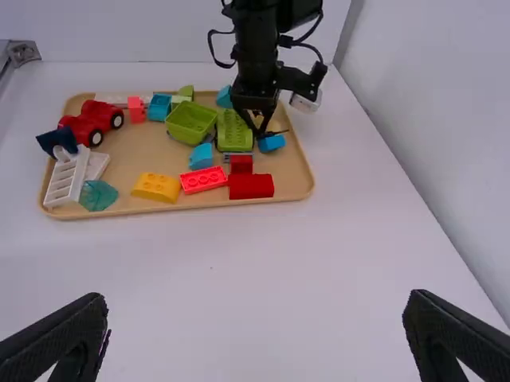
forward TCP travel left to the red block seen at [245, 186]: 13.0 inches
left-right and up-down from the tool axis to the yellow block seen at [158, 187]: 5.2 inches left, then 4.0 inches down
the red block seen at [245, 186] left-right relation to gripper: left
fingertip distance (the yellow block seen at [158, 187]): 13.9 inches
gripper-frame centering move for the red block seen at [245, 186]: 0.7 inches left, then 4.3 inches down
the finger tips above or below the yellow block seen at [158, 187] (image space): below
